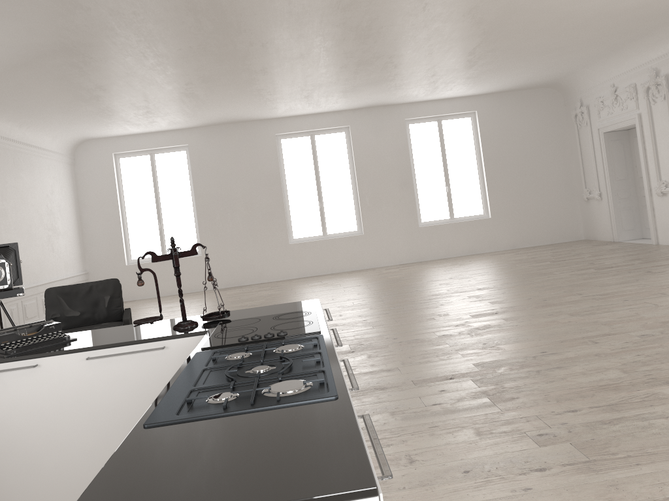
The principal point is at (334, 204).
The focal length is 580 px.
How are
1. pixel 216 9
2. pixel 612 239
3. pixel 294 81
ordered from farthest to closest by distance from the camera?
pixel 612 239, pixel 294 81, pixel 216 9

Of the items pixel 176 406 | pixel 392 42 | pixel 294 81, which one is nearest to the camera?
pixel 176 406

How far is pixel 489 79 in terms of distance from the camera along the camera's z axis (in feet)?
40.5

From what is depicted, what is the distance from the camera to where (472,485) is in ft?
9.12

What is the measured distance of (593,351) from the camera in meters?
4.72

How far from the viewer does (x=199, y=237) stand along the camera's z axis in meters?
13.6

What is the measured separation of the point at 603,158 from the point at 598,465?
11209 millimetres

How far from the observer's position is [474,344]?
17.8 feet

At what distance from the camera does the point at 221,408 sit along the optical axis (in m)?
1.58

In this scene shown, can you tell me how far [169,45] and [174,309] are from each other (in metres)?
5.27

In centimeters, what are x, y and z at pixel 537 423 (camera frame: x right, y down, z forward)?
(120, 130, 342)

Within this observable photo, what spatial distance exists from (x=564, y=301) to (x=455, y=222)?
709 centimetres

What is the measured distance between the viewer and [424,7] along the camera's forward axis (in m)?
7.25

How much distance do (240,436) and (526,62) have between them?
11.0m

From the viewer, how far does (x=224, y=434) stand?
1384mm

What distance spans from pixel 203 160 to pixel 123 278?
10.8ft

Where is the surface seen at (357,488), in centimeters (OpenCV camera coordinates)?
(4, 51, 103)

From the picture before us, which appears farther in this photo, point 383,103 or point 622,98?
point 383,103

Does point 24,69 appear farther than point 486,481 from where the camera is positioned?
Yes

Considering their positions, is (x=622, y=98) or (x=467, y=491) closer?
(x=467, y=491)

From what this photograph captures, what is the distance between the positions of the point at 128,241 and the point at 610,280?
33.7 ft

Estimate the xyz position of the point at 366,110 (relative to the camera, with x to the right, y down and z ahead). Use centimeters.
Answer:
(78, -225, 1385)

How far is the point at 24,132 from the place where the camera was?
425 inches
